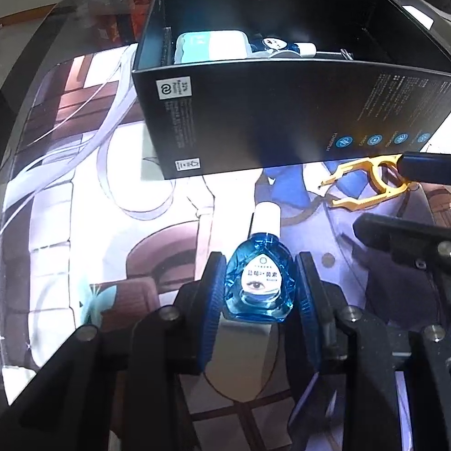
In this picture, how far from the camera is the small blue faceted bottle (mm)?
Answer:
~112 millimeters.
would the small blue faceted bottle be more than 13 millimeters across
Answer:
Yes.
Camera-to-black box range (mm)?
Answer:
~118 millimeters.
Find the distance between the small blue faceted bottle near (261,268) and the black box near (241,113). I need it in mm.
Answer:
~66 millimeters.
